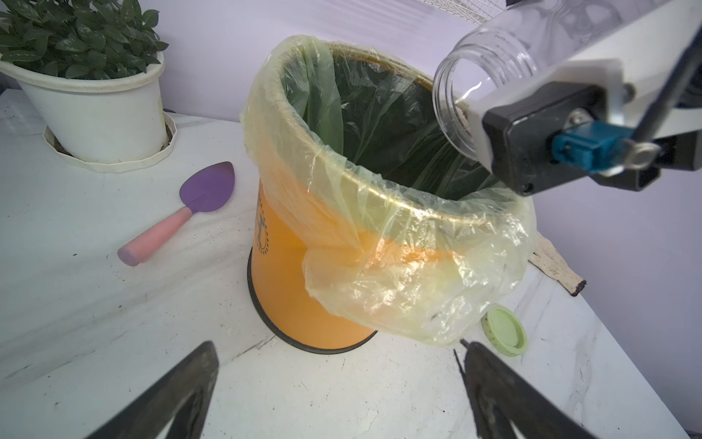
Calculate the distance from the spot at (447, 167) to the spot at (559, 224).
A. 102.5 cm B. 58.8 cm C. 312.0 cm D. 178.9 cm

B

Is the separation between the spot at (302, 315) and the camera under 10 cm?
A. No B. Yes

A

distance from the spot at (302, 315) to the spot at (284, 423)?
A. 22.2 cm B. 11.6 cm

B

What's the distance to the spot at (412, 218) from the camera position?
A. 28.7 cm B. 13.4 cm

B

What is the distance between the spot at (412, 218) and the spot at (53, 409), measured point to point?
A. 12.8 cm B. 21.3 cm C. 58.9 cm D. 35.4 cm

D

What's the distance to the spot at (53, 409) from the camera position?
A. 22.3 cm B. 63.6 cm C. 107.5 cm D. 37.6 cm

A

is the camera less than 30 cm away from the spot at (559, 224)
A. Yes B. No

B

